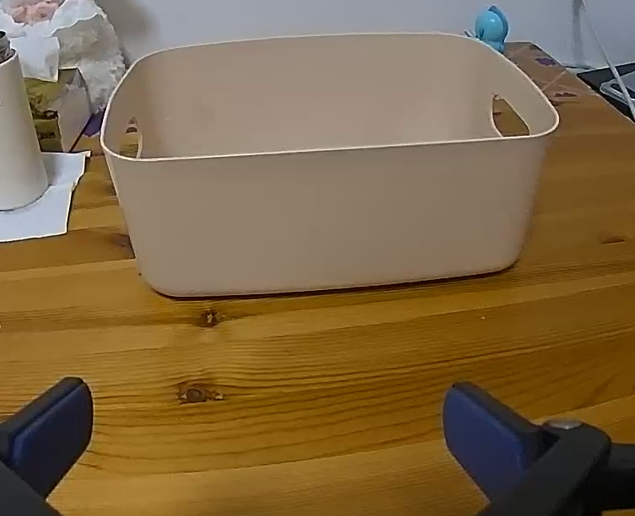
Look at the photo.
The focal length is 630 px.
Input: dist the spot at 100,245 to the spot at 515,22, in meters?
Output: Close to 0.682 m.
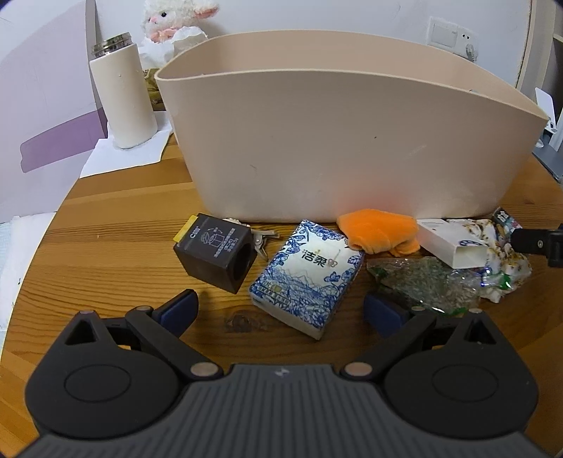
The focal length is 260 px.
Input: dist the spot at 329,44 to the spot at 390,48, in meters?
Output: Close to 0.075 m.
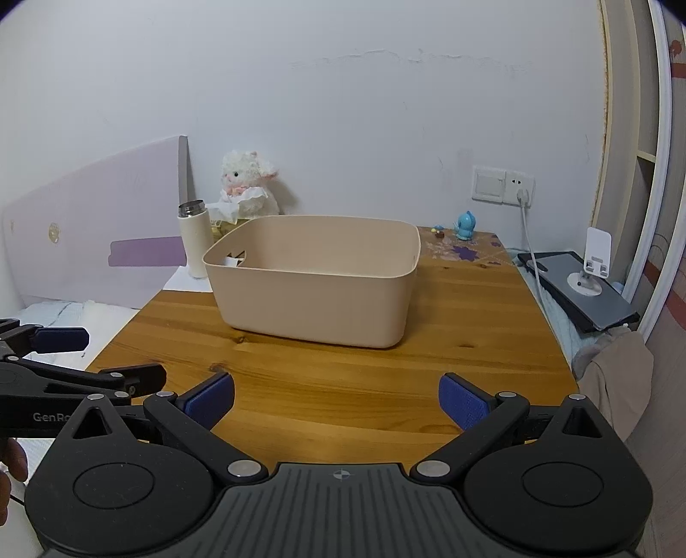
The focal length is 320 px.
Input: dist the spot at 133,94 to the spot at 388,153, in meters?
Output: Close to 0.821 m.
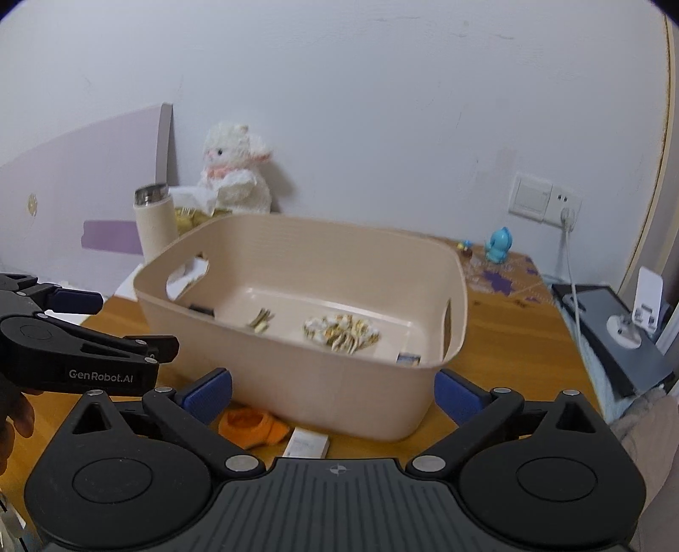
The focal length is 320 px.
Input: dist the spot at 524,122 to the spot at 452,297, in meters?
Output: Close to 0.464 m.
